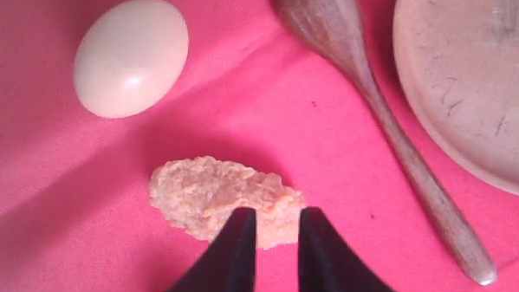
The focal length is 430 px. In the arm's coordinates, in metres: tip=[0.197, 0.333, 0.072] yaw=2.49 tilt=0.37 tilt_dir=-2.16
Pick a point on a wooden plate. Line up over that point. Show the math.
Wooden plate: pixel (485, 59)
Where the gripper would land: (274, 194)
Offset right in the picture ≈ 0.101 m
Offset up in the picture ≈ 0.064 m
Picture right, in the arm's axes = (cos(yaw), sin(yaw)) = (cos(2.49), sin(2.49)) = (-0.795, 0.606)
Picture up, in the arm's axes = (-sin(yaw), cos(yaw)) = (-0.606, -0.795)
Move = offset right × picture right + offset up × picture up = 0.101 × (-0.795, 0.606) + 0.064 × (-0.606, -0.795) = (-0.119, 0.010) m
Goal = tip + move = (0.197, 0.333) + (-0.119, 0.010) = (0.078, 0.343) m
Length of the move = √((-0.119)² + 0.010²) = 0.119 m
Lined up to begin with (within 0.02 m)? 0.119 ≥ 0.02, so no
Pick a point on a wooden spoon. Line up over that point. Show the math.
Wooden spoon: pixel (373, 94)
Where the gripper would land: (274, 194)
Offset right in the picture ≈ 0.047 m
Offset up in the picture ≈ 0.046 m
Picture right, in the arm's axes = (cos(yaw), sin(yaw)) = (cos(2.49), sin(2.49)) = (-0.795, 0.606)
Picture up, in the arm's axes = (-sin(yaw), cos(yaw)) = (-0.606, -0.795)
Move = offset right × picture right + offset up × picture up = 0.047 × (-0.795, 0.606) + 0.046 × (-0.606, -0.795) = (-0.065, -0.008) m
Goal = tip + move = (0.197, 0.333) + (-0.065, -0.008) = (0.132, 0.325) m
Length of the move = √((-0.065)² + (-0.008)²) = 0.065 m
Lined up to begin with (within 0.02 m)? 0.065 ≥ 0.02, so no
